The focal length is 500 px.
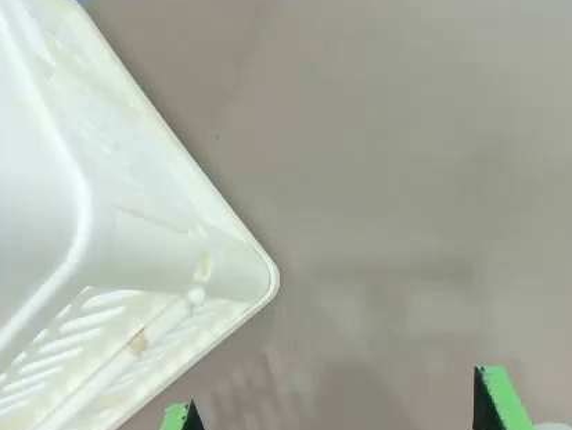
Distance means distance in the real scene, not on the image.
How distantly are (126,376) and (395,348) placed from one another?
128 millimetres

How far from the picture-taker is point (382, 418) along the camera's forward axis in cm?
23.2

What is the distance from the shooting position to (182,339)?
0.207m

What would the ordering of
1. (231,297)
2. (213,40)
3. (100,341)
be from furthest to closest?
(213,40) > (231,297) > (100,341)

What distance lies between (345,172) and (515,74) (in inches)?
4.36

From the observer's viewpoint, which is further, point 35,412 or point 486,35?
point 486,35

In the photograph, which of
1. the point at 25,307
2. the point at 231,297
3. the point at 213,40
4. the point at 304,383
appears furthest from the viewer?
the point at 213,40

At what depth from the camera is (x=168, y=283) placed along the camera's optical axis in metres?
0.144

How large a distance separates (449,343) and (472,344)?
1.2 cm

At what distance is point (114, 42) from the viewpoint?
0.314m

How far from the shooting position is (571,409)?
0.211 meters

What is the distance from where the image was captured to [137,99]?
28.0 cm

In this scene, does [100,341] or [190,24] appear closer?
[100,341]

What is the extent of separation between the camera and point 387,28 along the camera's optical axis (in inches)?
10.71

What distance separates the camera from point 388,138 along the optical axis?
0.851 feet

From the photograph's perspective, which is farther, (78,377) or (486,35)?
(486,35)

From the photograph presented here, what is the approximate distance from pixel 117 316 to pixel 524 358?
0.628 ft

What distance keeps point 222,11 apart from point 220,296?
19.3 centimetres

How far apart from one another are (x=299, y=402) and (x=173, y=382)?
70mm

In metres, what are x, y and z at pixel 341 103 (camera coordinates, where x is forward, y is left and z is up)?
(0.269, -0.030, 0.061)

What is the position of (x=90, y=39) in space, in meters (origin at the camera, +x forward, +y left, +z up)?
(0.281, 0.120, 0.108)

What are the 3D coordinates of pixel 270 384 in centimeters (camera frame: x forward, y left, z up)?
(24.8, 0.9, -8.7)

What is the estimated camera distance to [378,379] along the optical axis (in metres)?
0.237
